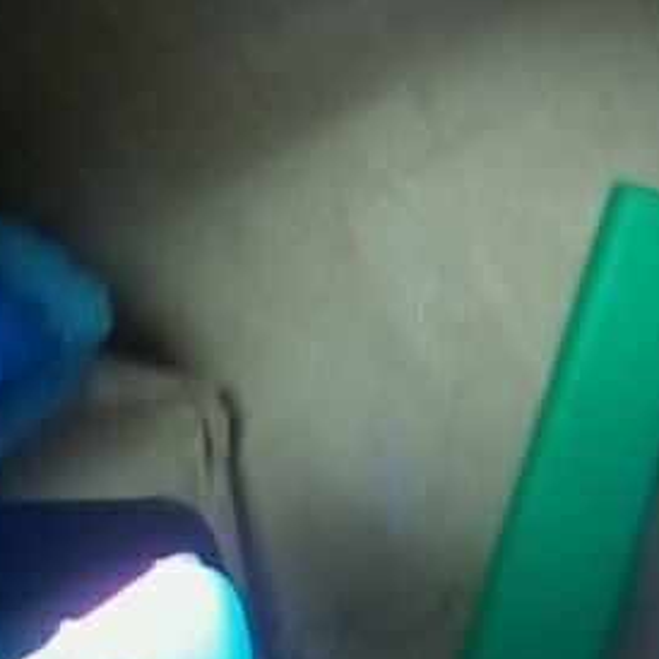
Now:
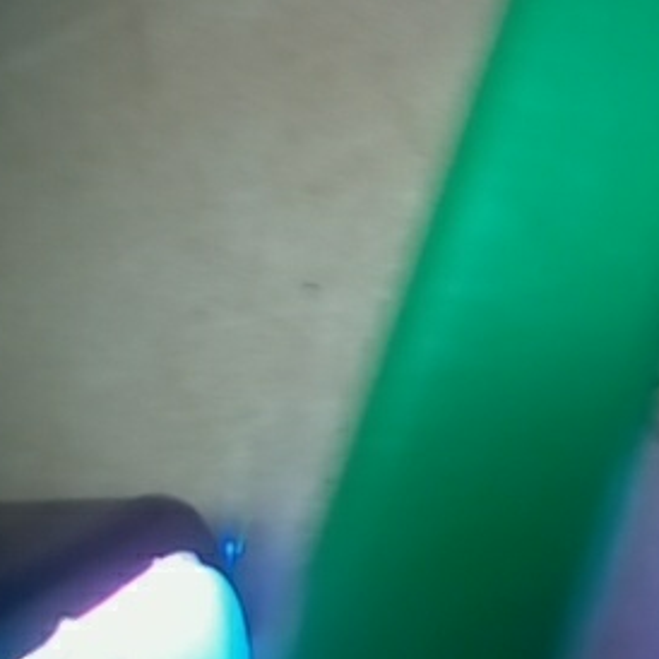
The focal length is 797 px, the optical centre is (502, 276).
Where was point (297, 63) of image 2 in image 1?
[445, 248]
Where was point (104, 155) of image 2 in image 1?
[328, 304]
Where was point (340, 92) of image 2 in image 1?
[473, 268]
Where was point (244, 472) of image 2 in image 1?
[421, 499]
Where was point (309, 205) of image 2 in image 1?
[455, 340]
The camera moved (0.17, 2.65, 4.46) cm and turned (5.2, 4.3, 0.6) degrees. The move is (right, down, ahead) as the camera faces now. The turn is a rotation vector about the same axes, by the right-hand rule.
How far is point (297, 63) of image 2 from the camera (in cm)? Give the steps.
In image 1: (445, 248)
Lens distortion: small
Corrected for the turn = (445, 248) rotated by (-5.2, -4.3, -0.6) degrees = (384, 321)
Parallax in y = 321 - 63 = 258 px
Pixels from centre = 321 - 276 = 45 px
Depth = (focal length * move down - pixels from centre * move ahead) / parallax = (797 * 2.65 - 45 * 4.46) / 258 = (2112.05 - 200.7) / 258 = 1911.35 / 258 = 7.4 cm
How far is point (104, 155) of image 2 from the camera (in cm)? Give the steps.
In image 1: (328, 304)
Lens distortion: too large to triangulate
Depth ~ 7.2 cm
